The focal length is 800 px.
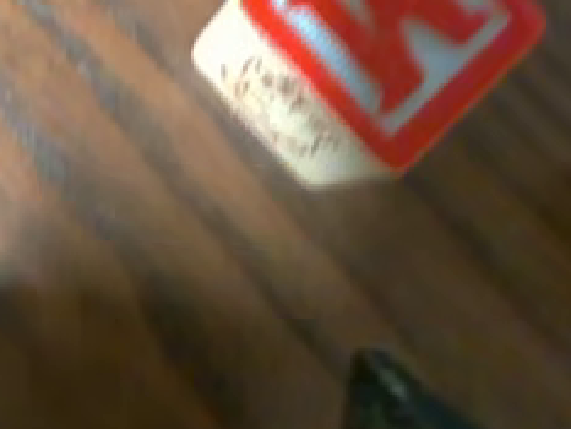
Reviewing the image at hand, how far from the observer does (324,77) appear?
0.328ft

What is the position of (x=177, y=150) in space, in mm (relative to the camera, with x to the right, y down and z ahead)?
(-17, -10, 124)

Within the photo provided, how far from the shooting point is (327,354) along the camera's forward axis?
13.1 cm

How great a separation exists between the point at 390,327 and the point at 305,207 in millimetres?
23

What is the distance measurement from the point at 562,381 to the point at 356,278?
0.122 ft

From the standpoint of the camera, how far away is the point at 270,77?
10.5cm

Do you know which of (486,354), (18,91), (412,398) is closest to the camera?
(412,398)

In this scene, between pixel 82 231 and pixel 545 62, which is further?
pixel 545 62

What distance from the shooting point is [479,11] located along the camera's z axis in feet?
0.347

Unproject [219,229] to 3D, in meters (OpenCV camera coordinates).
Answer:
(-0.011, 0.002, 0.126)

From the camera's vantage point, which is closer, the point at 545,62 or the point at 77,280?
the point at 77,280

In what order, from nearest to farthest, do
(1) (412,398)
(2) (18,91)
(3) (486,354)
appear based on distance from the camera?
(1) (412,398) < (2) (18,91) < (3) (486,354)

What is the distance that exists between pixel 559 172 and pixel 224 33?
0.066 metres

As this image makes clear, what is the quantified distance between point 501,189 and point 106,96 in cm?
6.6

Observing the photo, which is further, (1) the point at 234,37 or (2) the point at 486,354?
(2) the point at 486,354

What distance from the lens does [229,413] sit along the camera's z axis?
12.6 cm

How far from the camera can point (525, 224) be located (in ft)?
0.464

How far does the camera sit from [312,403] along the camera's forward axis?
130 mm

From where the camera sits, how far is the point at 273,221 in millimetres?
129

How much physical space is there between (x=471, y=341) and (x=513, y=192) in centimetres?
2.5

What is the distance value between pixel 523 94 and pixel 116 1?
0.069 meters

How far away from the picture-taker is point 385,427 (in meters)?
0.088

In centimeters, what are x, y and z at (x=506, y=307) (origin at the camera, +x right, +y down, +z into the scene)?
(3.4, 1.4, 14.0)
